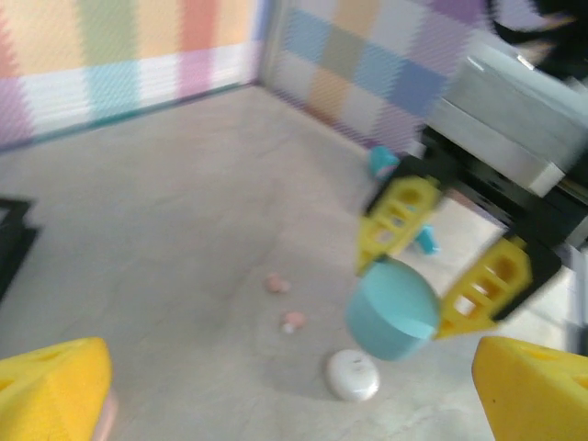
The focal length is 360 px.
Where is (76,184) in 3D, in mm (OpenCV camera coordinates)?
(-268, -47, 453)

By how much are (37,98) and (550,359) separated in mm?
604

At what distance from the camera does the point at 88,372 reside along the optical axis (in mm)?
86

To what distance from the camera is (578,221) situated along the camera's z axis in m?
0.146

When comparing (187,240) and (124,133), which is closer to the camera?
(187,240)

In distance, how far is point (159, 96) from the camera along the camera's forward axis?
653 mm

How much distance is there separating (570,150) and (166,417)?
31.7 centimetres

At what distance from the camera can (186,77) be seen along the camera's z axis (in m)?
0.685

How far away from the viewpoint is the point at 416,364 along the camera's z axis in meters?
0.389

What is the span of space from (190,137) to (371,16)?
0.421m

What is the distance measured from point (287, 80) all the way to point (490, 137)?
80.6 centimetres

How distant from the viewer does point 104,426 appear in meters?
0.257

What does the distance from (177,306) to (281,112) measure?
0.503 m

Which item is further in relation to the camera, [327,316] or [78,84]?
[78,84]

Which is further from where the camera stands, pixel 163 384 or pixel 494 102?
pixel 163 384

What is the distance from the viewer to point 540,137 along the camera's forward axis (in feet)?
0.332

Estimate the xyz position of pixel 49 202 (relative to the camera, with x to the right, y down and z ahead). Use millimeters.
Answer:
(-281, -22, 419)

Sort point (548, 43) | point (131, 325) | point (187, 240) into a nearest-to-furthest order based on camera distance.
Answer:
point (548, 43) → point (131, 325) → point (187, 240)

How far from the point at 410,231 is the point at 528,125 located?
0.089m

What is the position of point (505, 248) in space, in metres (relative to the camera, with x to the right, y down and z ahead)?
(0.095, 0.012, 0.157)

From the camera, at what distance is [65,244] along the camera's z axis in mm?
384

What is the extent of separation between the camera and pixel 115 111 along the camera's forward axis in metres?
0.596

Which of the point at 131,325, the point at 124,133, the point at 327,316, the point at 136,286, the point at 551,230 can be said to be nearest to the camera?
the point at 551,230
